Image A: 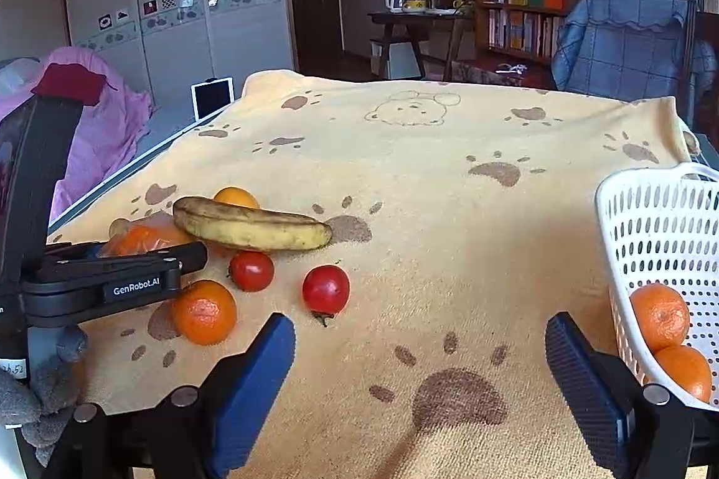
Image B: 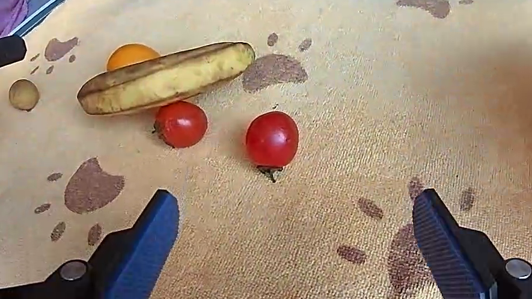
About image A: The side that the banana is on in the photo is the left.
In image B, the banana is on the left.
